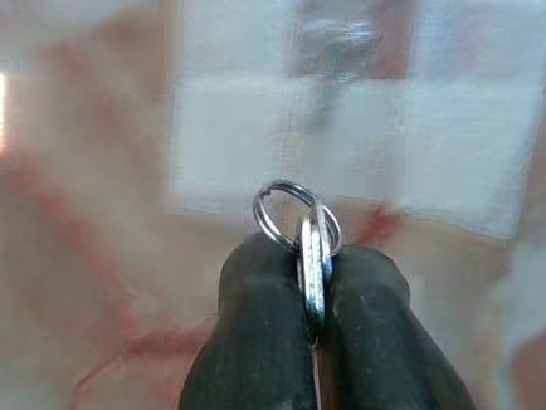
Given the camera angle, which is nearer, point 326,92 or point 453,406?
point 453,406

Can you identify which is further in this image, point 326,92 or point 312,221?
point 326,92

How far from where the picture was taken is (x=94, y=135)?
0.602 ft

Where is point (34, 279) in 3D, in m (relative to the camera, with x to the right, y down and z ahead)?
(-0.097, 0.031, 0.204)

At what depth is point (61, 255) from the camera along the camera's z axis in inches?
7.83

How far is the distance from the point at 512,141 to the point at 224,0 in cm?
10.0

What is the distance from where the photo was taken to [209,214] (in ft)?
0.599

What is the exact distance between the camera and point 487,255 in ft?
0.550

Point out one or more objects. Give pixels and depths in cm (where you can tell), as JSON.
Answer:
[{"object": "silver key ring", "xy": [297, 219]}, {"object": "small bare metal hook", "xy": [334, 39], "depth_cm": 16.0}]

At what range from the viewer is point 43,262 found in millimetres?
201

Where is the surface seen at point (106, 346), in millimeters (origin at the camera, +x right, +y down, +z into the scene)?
(-69, 59, 206)

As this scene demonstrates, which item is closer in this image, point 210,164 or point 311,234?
point 311,234

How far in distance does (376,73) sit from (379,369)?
117 millimetres

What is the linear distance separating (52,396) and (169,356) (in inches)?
2.45

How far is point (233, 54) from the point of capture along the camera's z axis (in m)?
0.167

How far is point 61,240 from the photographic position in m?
0.197

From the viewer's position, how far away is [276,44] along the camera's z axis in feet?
0.537
